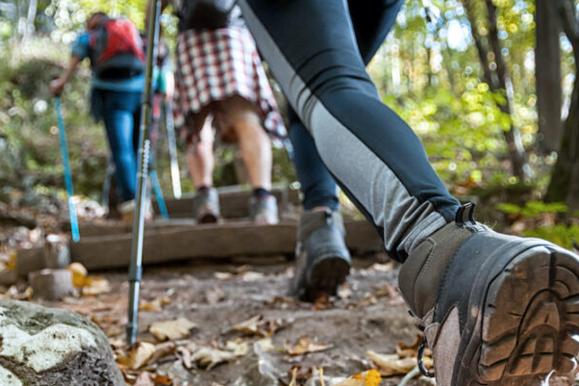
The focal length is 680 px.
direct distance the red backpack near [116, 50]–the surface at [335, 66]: 10.5 feet.
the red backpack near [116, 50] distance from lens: 15.1 feet.
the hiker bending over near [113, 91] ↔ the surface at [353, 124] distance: 11.0 feet.
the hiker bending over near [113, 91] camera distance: 15.4 feet.
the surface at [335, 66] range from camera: 5.9 feet.
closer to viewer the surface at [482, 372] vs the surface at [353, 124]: The surface at [482, 372].
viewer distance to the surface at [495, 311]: 4.8 feet.
